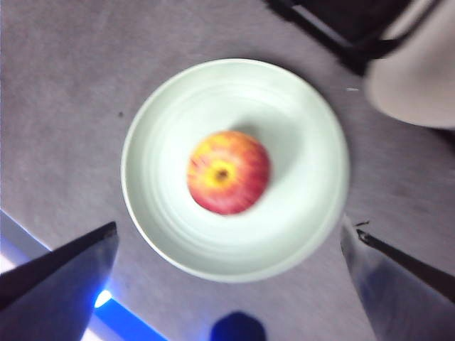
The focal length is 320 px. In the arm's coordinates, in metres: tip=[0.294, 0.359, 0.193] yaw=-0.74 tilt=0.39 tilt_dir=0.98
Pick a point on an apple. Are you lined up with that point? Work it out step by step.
Apple: at (228, 172)
Where the gripper would land: (240, 205)
Gap right in the image ≈ -0.009 m
Gap up in the image ≈ 0.024 m
Image right, in the arm's axes = (cos(yaw), sin(yaw)) = (cos(-0.74), sin(-0.74)) = (0.738, -0.674)
Image up, in the arm's axes = (-sin(yaw), cos(yaw)) = (0.674, 0.738)
Move = gap right × image right + gap up × image up = -0.009 × (0.738, -0.674) + 0.024 × (0.674, 0.738) = (0.010, 0.024) m
Goal = tip + move = (0.294, 0.359) + (0.010, 0.024) = (0.304, 0.383) m
Length of the move = √(0.010² + 0.024²) = 0.026 m
Lined up (within 0.02 m)? 0.026 ≥ 0.02, so no
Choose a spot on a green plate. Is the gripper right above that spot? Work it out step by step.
Green plate: at (163, 121)
Where the gripper would land: (240, 205)
Gap right in the image ≈ -0.074 m
Gap up in the image ≈ 0.072 m
Image right, in the arm's axes = (cos(yaw), sin(yaw)) = (cos(-0.74), sin(-0.74)) = (0.738, -0.674)
Image up, in the arm's axes = (-sin(yaw), cos(yaw)) = (0.674, 0.738)
Move = gap right × image right + gap up × image up = -0.074 × (0.738, -0.674) + 0.072 × (0.674, 0.738) = (-0.006, 0.103) m
Goal = tip + move = (0.294, 0.359) + (-0.006, 0.103) = (0.288, 0.462) m
Length of the move = √((-0.006)² + 0.103²) = 0.103 m
Lined up (within 0.02 m)? 0.103 ≥ 0.02, so no
